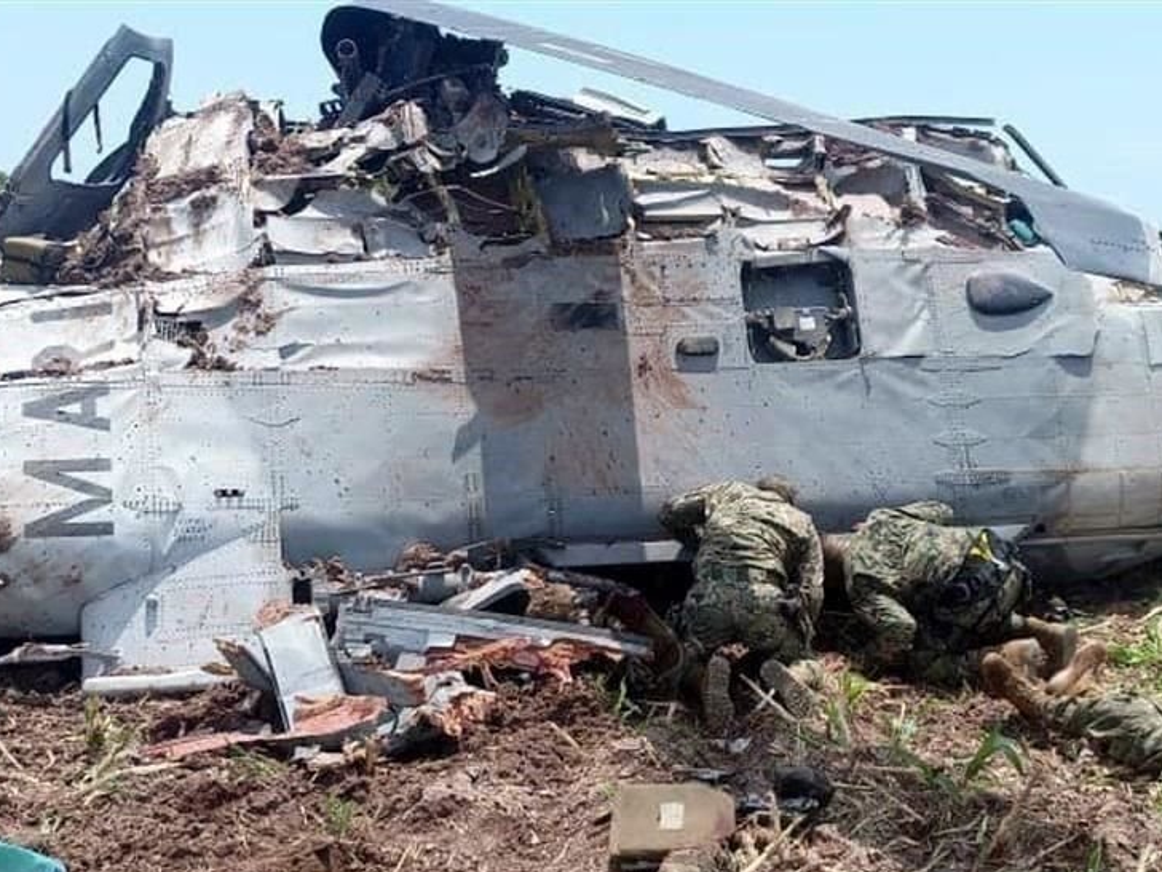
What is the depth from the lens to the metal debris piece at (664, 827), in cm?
496.5
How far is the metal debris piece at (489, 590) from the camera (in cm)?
662.1
